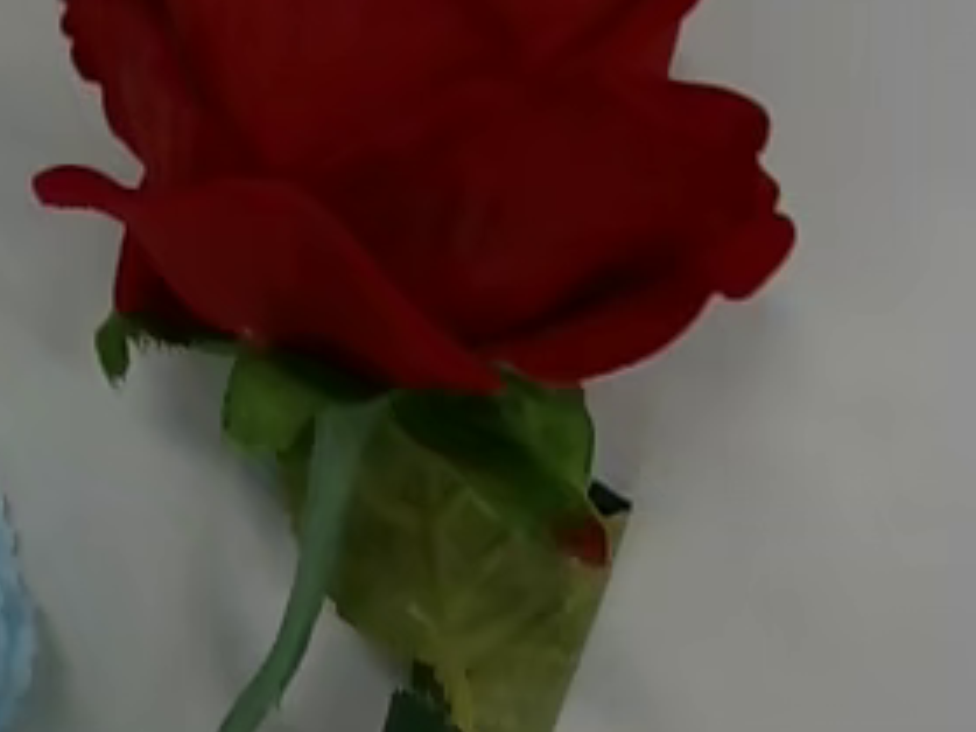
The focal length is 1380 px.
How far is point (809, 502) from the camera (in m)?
0.191
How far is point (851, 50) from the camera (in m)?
0.185
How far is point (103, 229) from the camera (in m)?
0.194
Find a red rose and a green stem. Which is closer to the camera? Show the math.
Red rose: at (393, 89), depth ≈ 12.7 cm
Green stem: at (337, 457), depth ≈ 16.5 cm
Comparison: 12.7 < 16.5
Answer: red rose
